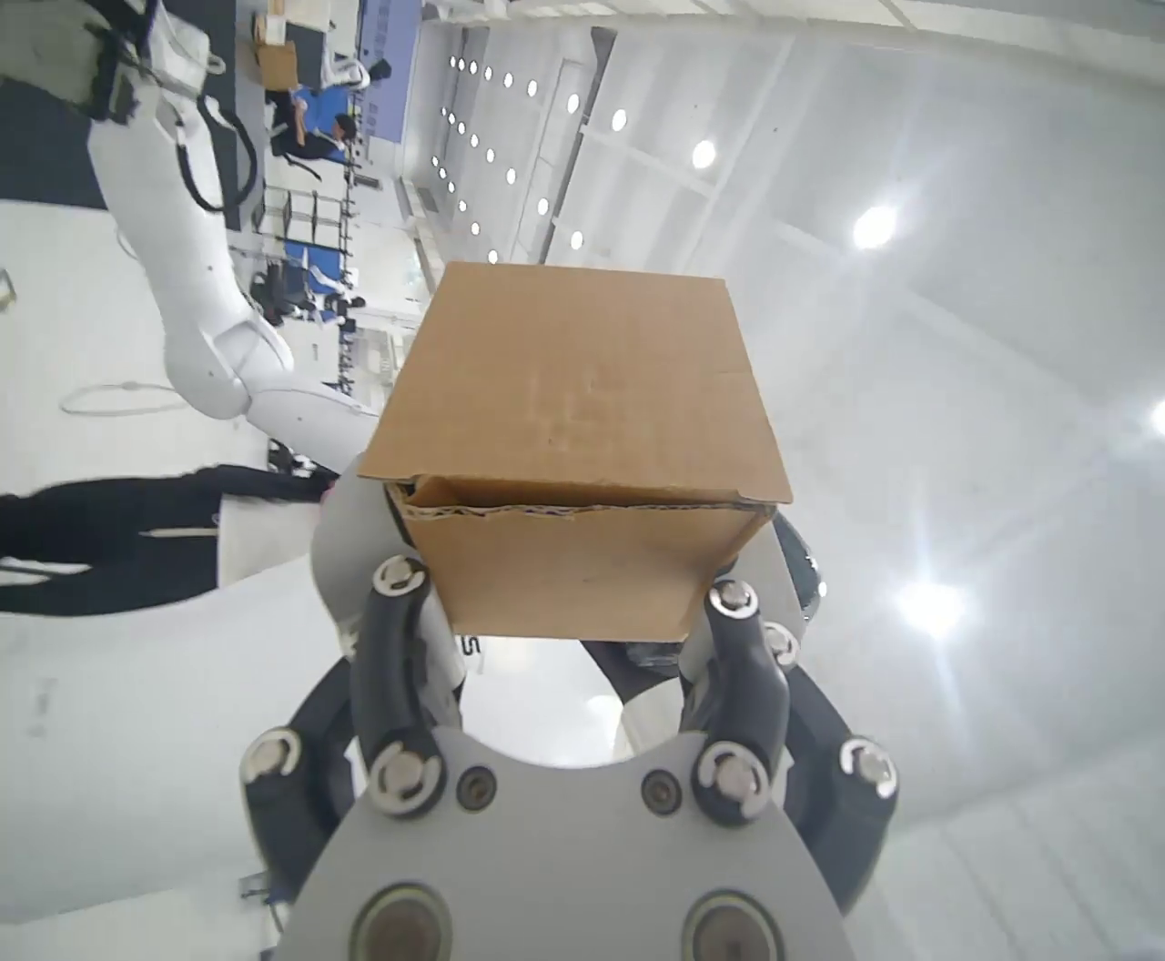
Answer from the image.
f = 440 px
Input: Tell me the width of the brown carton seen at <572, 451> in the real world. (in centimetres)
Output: The brown carton seen at <572, 451>: about 7.7 centimetres.
